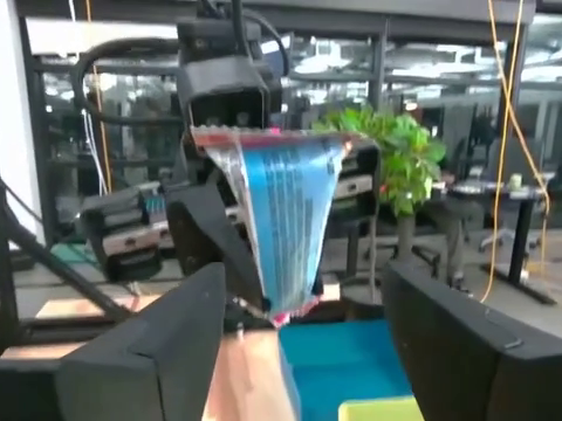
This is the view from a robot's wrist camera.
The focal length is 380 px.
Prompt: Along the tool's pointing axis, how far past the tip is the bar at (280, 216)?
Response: The bar at (280, 216) is 0.7 in ahead.

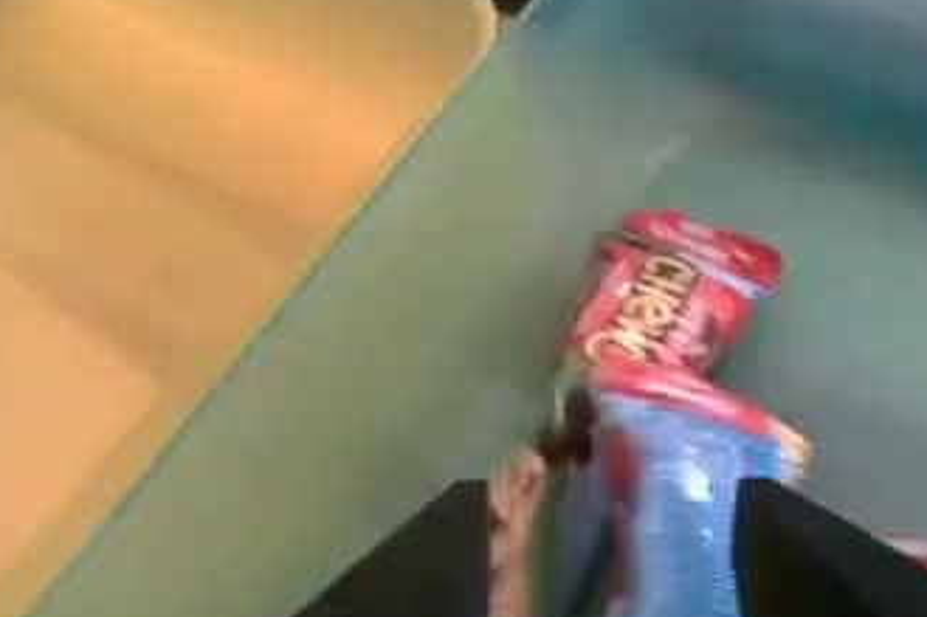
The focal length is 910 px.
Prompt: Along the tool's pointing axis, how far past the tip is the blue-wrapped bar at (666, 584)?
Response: The blue-wrapped bar at (666, 584) is 1.3 in ahead.

